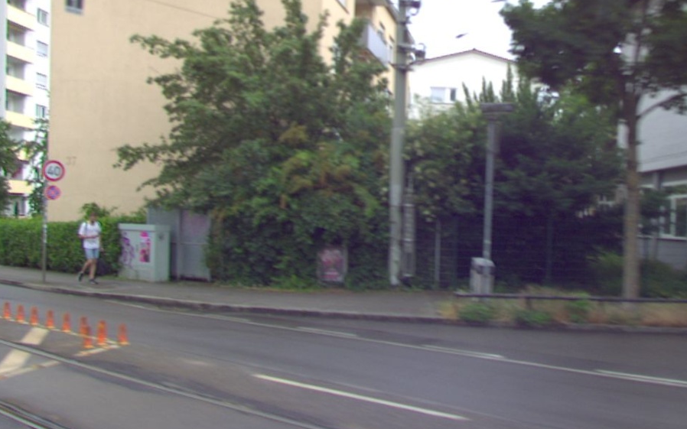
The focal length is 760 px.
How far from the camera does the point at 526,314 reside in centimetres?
1437

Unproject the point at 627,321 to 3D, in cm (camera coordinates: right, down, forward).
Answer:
(544, 199, 1408)

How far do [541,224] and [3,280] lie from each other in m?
15.4

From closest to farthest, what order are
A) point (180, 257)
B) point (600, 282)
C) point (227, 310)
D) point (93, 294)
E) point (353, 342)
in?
point (353, 342), point (227, 310), point (93, 294), point (600, 282), point (180, 257)

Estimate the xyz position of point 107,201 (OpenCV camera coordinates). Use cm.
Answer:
(-834, -45, 2844)

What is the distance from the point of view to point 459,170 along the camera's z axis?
1944cm

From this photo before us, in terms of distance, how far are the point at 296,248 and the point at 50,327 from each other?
8016 mm

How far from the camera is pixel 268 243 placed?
19811 millimetres

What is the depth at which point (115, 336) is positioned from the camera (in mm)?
11842

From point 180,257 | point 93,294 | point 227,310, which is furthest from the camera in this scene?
point 180,257

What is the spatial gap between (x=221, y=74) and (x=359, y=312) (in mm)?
9004

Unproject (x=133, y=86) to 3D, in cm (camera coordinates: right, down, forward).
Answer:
(-739, -441, 2826)

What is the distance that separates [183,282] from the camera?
21.6 metres

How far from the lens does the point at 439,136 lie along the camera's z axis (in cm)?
1931

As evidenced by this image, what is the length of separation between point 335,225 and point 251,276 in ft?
9.16

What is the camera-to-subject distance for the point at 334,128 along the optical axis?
23.0m

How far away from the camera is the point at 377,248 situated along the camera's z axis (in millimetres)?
19803

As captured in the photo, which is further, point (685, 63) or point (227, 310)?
point (227, 310)

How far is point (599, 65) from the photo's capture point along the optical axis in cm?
1544

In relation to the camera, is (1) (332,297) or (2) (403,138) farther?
(2) (403,138)

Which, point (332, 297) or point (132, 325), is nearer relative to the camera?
point (132, 325)

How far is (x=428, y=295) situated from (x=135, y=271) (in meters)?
8.86

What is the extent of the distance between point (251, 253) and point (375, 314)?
5.84 meters
